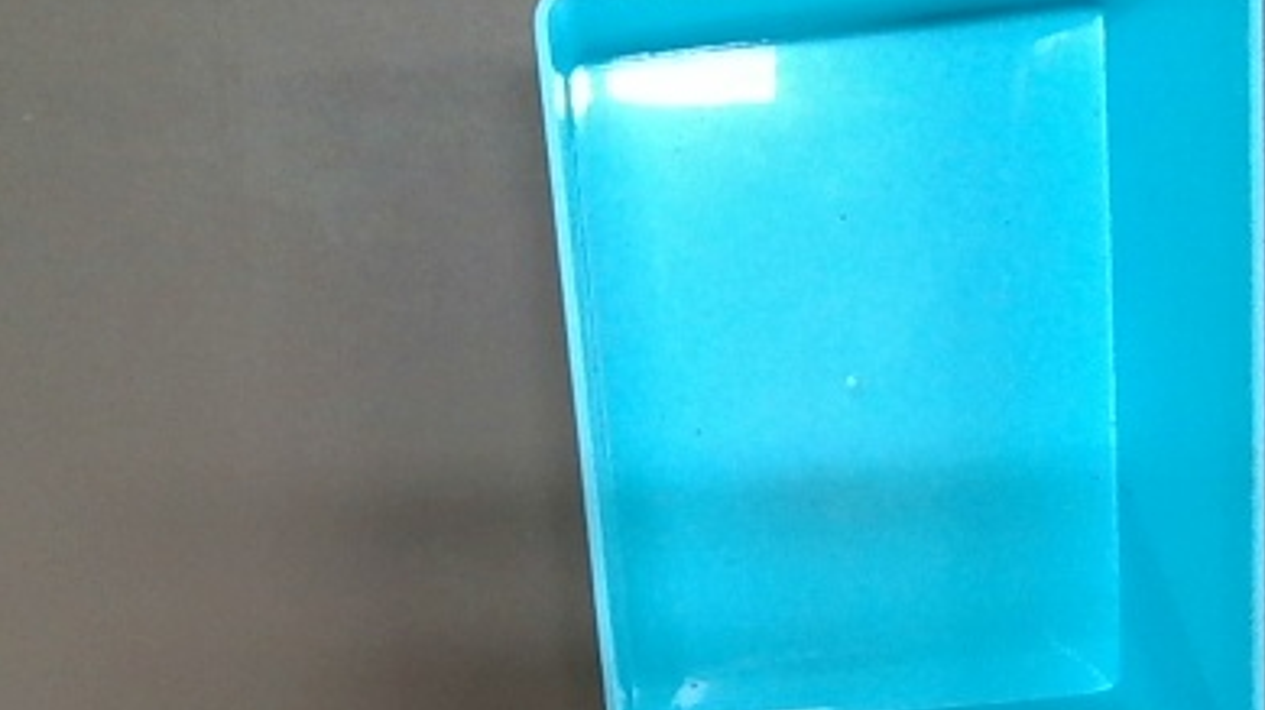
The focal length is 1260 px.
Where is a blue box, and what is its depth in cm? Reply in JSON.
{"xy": [916, 202], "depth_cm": 52.3}
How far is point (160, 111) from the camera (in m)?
0.527
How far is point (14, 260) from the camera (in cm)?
53.9
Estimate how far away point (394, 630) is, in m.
0.562
